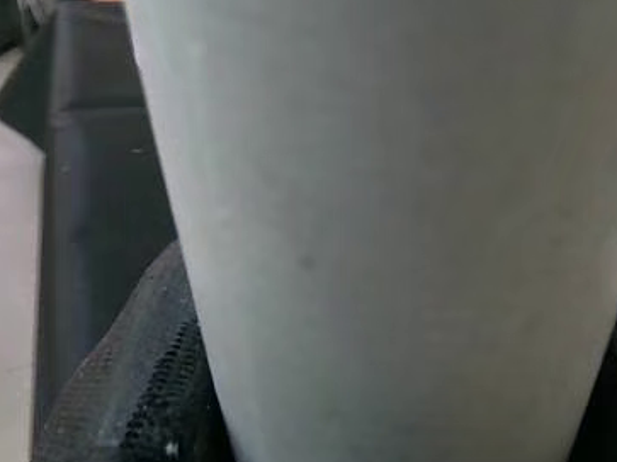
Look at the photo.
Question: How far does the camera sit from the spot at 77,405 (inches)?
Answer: Maybe 2.4 inches.

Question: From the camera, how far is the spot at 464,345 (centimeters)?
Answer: 5.2 centimeters.

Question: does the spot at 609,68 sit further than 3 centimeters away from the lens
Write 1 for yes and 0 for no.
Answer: 1

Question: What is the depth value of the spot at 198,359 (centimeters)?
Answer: About 6.4 centimeters from the camera.

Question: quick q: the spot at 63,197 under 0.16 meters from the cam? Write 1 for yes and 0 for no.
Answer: 0

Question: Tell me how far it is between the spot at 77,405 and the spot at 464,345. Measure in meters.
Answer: Somewhere around 0.034 meters.

